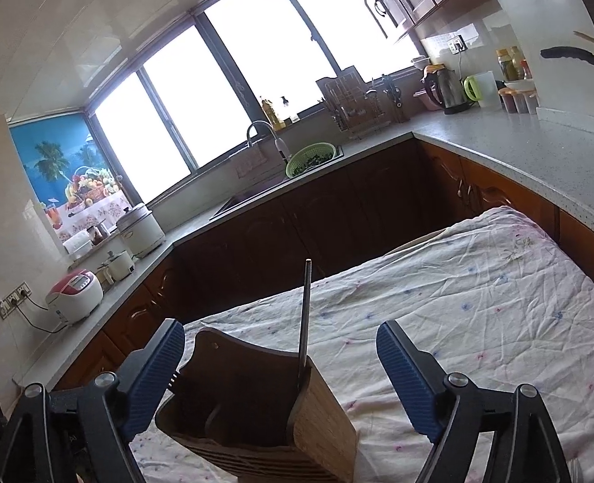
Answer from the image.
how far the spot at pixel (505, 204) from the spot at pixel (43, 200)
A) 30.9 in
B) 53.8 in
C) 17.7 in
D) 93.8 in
D)
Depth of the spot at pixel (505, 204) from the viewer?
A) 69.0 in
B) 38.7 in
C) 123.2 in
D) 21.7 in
D)
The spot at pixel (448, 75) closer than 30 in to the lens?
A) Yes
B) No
B)
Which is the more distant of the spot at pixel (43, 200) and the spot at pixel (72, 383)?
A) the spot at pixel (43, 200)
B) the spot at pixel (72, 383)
A)
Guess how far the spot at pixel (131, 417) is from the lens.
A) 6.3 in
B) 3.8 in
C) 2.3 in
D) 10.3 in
C)
